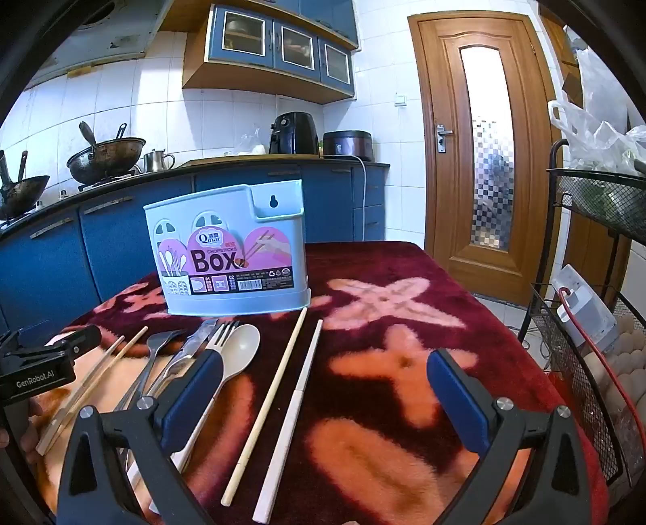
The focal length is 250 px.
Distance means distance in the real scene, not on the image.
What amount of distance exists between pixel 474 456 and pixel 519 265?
1498 millimetres

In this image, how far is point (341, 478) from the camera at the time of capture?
0.092 m

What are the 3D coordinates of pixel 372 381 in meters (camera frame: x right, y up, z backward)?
(0.033, -0.068, -0.155)

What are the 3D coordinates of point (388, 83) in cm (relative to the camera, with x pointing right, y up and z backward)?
(42.5, 129.5, -121.0)

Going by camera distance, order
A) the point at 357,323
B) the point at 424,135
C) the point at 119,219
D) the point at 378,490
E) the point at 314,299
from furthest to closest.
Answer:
the point at 424,135
the point at 119,219
the point at 314,299
the point at 357,323
the point at 378,490

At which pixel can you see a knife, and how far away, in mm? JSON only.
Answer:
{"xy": [201, 330], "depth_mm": 221}

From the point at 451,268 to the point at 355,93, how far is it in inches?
54.23

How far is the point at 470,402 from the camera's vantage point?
69mm

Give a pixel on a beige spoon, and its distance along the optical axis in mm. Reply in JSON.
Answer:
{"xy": [238, 347], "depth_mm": 185}

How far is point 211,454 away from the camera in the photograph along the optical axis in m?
0.103

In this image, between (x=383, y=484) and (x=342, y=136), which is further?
(x=342, y=136)

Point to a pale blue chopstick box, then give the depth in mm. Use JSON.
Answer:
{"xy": [229, 250], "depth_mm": 239}

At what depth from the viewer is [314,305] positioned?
27.3cm

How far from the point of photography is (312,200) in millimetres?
1064

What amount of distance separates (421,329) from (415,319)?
0.86 inches

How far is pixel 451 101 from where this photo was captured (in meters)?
1.025

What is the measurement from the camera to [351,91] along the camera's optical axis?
1.339 meters

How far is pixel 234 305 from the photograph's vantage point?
0.263 m

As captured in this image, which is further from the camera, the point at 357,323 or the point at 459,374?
the point at 357,323

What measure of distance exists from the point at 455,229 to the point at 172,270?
1490 millimetres

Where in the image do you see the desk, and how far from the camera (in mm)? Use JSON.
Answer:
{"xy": [441, 289], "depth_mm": 290}
